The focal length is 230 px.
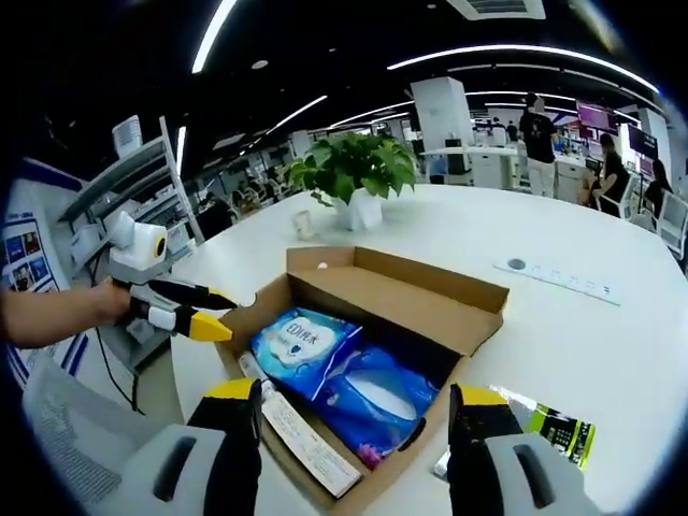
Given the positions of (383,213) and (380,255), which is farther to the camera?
(383,213)

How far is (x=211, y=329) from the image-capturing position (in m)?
0.19

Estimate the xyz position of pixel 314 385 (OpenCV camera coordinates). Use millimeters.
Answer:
(-38, 105, 203)

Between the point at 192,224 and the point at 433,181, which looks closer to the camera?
the point at 192,224

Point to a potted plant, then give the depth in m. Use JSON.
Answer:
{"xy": [360, 177], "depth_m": 0.556}

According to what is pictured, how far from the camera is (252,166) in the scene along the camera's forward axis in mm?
5264

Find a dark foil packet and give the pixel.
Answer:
(559, 430)

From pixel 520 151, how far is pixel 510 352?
2.98m

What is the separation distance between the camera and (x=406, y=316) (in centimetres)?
22.8

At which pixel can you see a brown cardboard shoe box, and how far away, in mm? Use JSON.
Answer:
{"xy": [429, 302], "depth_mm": 283}

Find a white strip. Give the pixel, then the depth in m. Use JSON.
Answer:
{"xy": [306, 435], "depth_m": 0.152}

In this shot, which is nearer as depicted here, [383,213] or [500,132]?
[383,213]

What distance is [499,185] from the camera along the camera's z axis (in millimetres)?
2351

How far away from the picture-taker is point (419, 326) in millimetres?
206

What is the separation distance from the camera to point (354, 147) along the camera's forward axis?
0.52m

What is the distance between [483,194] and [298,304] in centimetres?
81.5

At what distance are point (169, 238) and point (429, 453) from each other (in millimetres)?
2377

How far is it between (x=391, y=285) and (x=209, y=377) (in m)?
0.35

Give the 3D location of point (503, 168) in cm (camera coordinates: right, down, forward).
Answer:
(197.7, -144.4, 227.0)

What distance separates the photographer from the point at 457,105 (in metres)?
3.65

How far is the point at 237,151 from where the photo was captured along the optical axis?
192.94 inches
